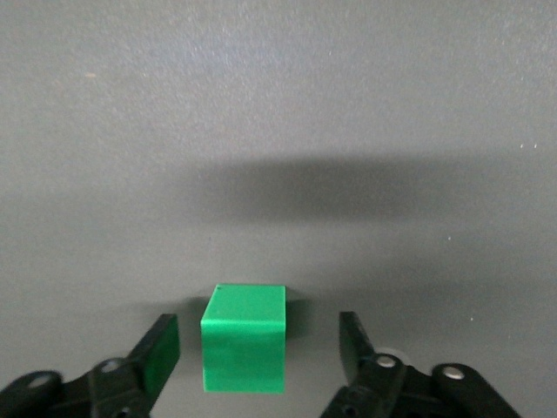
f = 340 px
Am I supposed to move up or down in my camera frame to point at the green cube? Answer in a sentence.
Nudge it up.
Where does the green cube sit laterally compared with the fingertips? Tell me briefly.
5 mm left, approximately.
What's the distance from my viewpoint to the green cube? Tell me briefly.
140 mm.
